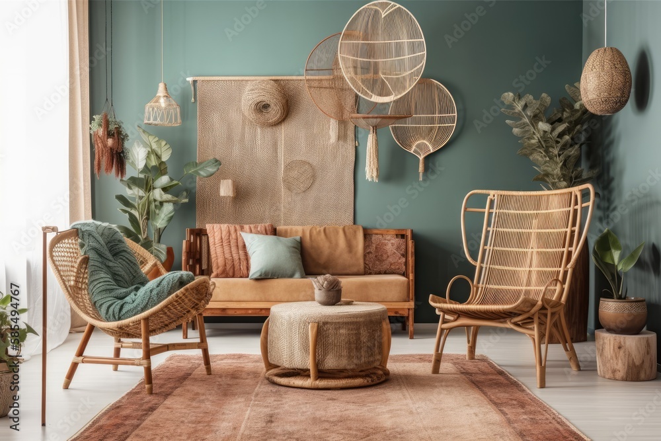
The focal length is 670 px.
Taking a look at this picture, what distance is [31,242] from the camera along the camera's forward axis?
4.45 meters

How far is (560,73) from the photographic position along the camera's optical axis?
585 cm

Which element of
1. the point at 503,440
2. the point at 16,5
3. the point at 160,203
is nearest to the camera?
the point at 503,440

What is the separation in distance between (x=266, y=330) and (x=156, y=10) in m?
3.47

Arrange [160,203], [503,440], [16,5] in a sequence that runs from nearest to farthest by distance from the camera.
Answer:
[503,440] → [16,5] → [160,203]

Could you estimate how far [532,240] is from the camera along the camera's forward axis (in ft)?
14.4

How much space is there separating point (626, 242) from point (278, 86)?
3088 mm

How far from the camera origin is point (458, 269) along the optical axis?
5.88 metres

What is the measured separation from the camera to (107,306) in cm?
351

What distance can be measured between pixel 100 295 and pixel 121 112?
2.77 m

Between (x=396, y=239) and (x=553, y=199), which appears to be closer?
(x=553, y=199)

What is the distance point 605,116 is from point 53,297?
14.7 ft

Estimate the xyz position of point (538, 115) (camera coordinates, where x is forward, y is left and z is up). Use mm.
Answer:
(5199, -1613, 816)

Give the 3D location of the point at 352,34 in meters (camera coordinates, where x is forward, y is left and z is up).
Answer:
(5.43, -0.18, 1.50)

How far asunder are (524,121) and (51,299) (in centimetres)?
381

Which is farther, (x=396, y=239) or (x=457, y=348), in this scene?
(x=396, y=239)

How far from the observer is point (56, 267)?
336cm

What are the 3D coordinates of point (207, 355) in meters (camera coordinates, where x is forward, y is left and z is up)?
(3.85, 0.71, -0.78)

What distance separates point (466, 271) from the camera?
19.3 ft

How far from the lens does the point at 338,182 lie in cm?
590

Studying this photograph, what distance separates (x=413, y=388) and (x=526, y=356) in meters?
1.32

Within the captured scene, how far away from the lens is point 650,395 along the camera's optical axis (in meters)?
3.52
